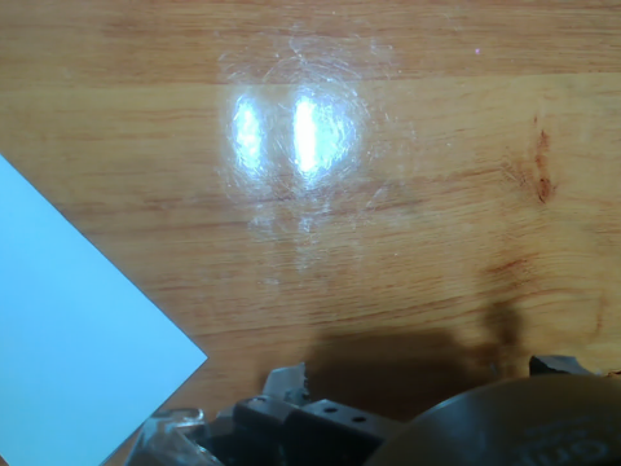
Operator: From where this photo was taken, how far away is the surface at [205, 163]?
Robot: 43.0cm
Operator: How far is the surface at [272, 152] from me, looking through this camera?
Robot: 42.9cm
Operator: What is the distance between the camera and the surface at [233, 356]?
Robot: 42.9cm
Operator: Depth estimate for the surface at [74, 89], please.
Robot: 43.1cm
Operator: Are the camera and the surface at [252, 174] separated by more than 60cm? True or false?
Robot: False
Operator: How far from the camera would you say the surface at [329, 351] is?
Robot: 42.8cm
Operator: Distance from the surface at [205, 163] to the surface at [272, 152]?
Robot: 5.0cm
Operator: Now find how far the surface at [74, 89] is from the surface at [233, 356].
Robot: 22.7cm
